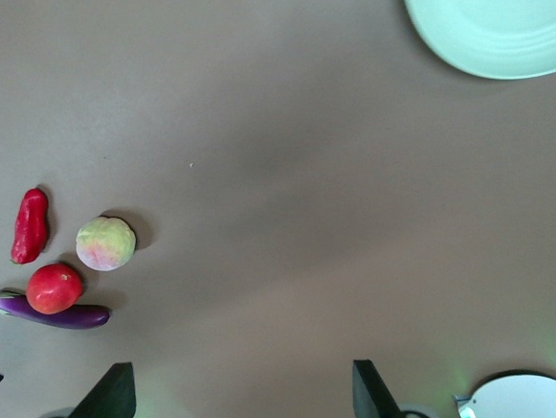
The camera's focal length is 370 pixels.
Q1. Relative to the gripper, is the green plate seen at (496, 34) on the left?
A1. No.

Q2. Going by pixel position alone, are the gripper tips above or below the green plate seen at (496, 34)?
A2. In the photo, the gripper tips are below the green plate seen at (496, 34).

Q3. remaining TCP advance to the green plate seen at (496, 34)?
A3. 20.2 cm from the fingertips.

